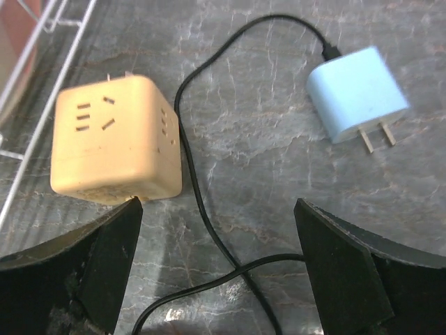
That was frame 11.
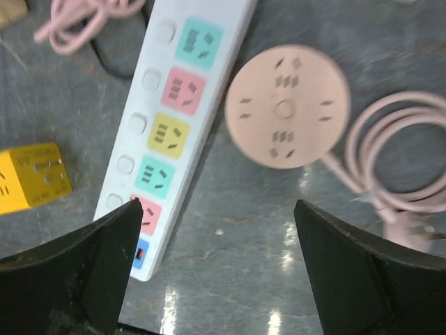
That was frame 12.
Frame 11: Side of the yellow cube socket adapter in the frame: left.
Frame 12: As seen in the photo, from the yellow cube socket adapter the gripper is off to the right.
